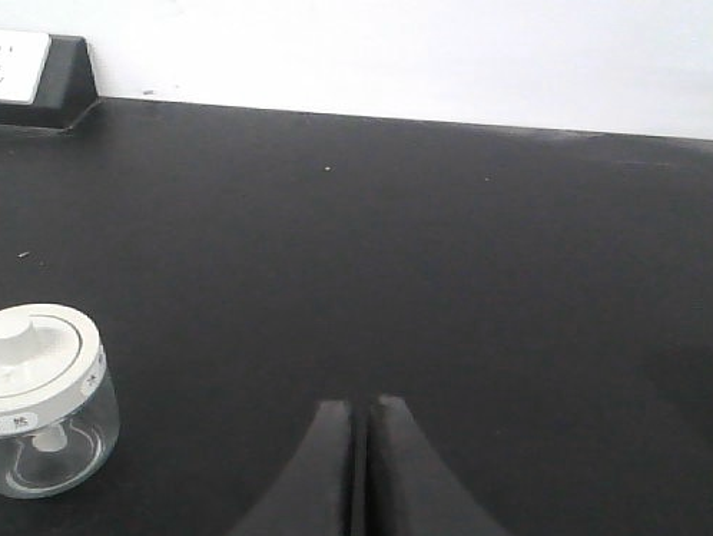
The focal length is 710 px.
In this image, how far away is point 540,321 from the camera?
52.3 cm

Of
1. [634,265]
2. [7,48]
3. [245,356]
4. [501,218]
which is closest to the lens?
[245,356]

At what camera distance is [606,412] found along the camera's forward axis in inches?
17.81

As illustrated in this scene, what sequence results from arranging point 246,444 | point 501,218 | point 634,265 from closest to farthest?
1. point 246,444
2. point 634,265
3. point 501,218

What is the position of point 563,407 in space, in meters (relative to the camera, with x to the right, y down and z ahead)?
(0.133, 0.090, 0.454)

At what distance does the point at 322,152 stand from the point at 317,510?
66.2cm

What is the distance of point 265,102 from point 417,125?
0.176 m

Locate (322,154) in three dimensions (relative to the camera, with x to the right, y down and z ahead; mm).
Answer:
(-35, -117, 723)

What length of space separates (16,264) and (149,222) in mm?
109

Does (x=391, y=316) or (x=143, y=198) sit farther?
(x=143, y=198)

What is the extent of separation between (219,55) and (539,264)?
0.428 metres

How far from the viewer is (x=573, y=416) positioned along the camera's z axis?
448 millimetres

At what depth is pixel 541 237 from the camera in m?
0.615

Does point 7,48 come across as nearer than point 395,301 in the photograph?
No

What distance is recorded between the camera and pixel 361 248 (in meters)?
0.592

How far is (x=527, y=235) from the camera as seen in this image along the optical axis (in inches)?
24.25

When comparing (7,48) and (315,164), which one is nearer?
(315,164)

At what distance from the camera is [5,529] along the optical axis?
37.3 centimetres

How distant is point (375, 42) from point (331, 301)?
0.350m

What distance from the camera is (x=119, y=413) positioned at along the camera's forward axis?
0.440 meters

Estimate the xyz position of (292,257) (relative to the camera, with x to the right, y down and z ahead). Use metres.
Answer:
(-0.052, -0.009, 0.577)

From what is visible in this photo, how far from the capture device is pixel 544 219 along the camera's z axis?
0.638 metres

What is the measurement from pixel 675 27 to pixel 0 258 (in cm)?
66.7
